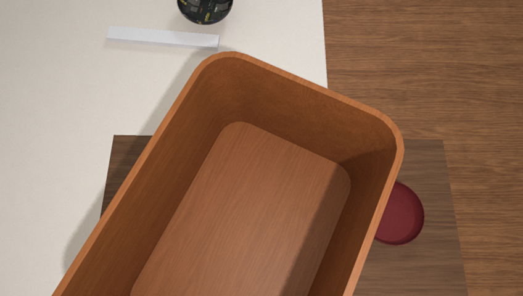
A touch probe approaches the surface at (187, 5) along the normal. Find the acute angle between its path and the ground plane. 48°
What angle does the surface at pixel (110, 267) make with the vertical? 0°
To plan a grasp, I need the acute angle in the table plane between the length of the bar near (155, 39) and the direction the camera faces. 84°
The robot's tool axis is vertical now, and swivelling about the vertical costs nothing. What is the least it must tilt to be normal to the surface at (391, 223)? 0°
